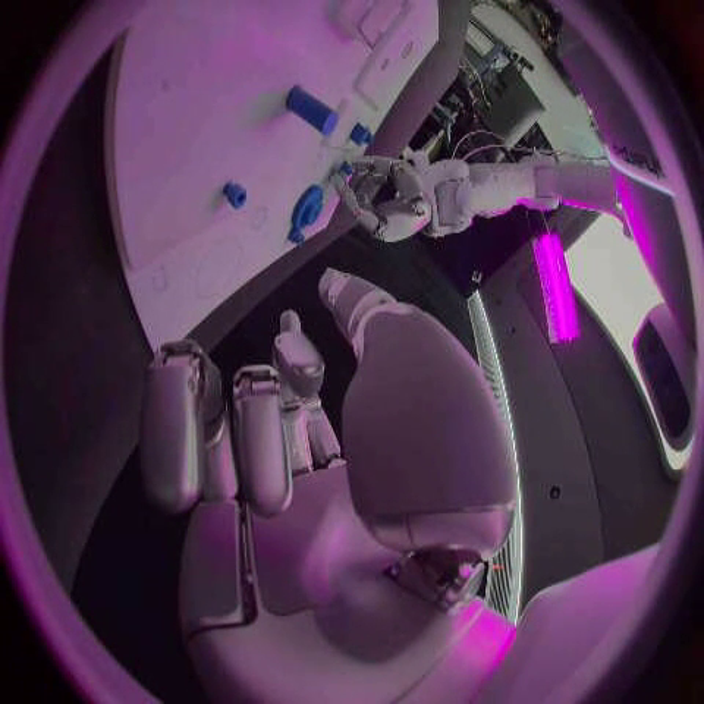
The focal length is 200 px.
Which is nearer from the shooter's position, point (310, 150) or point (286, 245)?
point (310, 150)

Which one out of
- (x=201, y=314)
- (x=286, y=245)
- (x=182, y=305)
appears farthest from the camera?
(x=286, y=245)

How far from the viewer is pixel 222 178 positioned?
0.106 meters

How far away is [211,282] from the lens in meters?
0.174

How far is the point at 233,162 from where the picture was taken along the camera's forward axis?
4.17 inches

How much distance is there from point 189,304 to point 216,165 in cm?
11.3

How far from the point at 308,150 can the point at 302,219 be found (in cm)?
9.4

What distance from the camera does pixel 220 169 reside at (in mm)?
100

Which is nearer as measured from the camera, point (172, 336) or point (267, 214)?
point (172, 336)

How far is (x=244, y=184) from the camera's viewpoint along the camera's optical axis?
0.131 metres

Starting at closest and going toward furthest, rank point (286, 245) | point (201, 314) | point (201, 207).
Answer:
1. point (201, 207)
2. point (201, 314)
3. point (286, 245)

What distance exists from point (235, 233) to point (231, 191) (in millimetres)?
63

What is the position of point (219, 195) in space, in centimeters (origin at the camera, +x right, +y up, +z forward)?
(-10.0, 9.5, 11.5)

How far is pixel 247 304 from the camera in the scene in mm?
306

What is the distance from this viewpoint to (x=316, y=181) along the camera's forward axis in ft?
0.787

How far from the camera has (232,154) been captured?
0.328 feet

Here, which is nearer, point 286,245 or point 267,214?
point 267,214

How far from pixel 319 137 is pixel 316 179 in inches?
2.69

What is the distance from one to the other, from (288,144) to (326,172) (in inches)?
4.80

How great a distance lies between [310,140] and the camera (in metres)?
0.163

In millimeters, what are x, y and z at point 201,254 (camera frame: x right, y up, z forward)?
(-129, 67, 136)

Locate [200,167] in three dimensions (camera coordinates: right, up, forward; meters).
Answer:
(-0.096, 0.094, 0.085)

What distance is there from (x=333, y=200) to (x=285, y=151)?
230 millimetres
